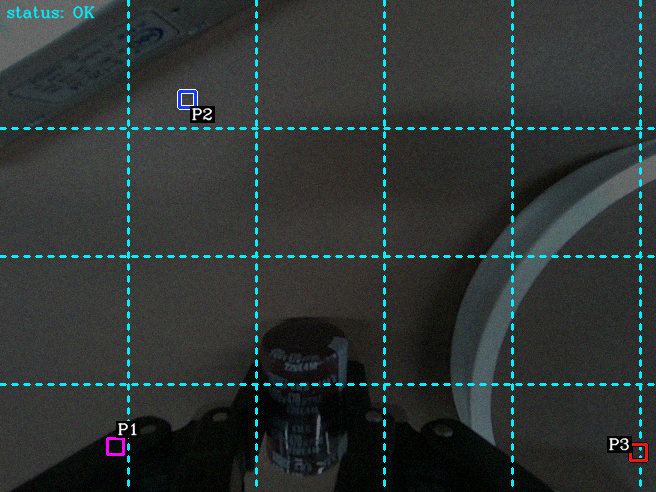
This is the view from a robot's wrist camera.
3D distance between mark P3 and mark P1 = 8 in
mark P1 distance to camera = 4 in
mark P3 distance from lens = 6 in
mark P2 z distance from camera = 5 in
